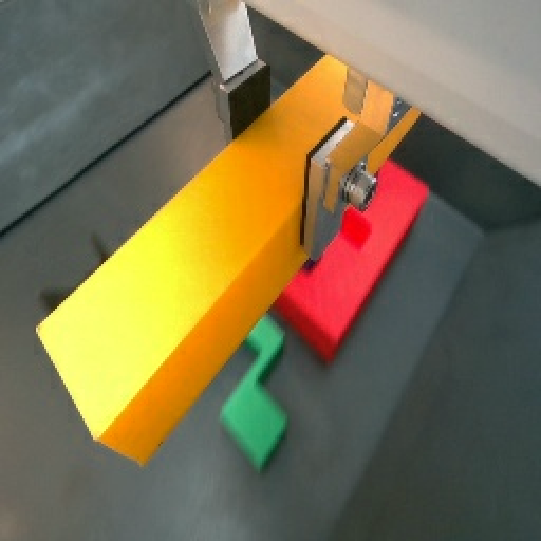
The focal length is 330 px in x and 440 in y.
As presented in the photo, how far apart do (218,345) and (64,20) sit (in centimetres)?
58.9

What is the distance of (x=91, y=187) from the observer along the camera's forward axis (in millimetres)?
537

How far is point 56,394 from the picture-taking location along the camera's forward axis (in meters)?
0.395

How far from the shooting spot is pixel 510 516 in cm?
23.3

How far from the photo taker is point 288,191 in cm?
13.4

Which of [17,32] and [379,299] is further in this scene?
[17,32]

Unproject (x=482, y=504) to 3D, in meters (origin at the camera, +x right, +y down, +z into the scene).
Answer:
(0.169, 0.136, 0.252)

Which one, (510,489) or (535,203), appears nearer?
(510,489)

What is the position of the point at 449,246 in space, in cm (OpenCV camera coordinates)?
(27.5, -2.7, 48.8)

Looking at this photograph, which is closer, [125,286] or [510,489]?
[125,286]

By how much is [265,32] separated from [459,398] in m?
0.605

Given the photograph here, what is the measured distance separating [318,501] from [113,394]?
0.310 meters

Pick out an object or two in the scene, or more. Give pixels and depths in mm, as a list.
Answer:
- red board [349, 286]: 394 mm
- green block [258, 402]: 361 mm
- bar [180, 296]: 114 mm

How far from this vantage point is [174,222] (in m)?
0.128

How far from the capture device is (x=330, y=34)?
0.072m

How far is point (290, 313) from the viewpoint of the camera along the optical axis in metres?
0.414

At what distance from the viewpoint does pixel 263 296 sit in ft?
0.470

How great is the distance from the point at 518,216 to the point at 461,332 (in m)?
0.176
